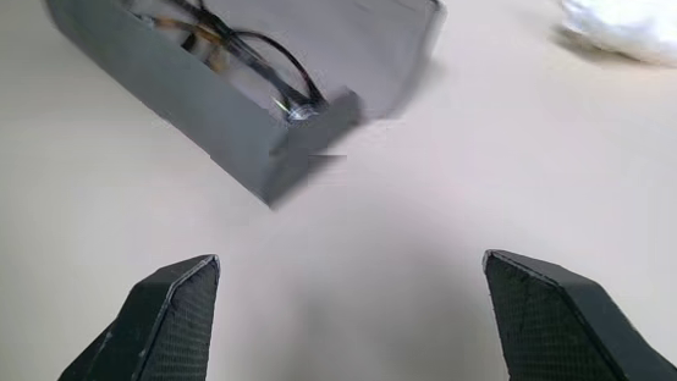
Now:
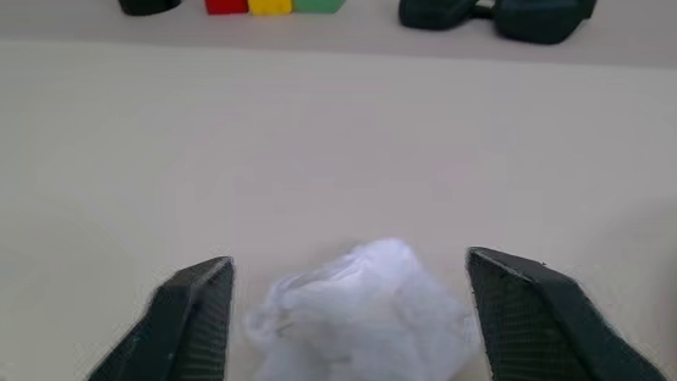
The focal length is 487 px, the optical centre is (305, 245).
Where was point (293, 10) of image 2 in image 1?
out of view
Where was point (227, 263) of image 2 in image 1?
on the gripper
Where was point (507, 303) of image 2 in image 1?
on the gripper
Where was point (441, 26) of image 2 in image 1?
out of view
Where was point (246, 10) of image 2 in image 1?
out of view
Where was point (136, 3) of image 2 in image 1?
out of view
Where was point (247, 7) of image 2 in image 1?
out of view
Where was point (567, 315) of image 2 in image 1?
on the gripper
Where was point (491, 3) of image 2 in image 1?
out of view
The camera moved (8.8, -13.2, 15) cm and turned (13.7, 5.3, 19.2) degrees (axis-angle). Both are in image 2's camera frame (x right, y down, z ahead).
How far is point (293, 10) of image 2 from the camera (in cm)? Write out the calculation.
Same point in image 1: out of view, so can't triangulate
Estimated depth ≈ 44.6 cm
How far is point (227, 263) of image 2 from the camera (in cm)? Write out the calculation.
Same point in image 1: it moves with the camera, so can't triangulate
Estimated depth ≈ 10.0 cm
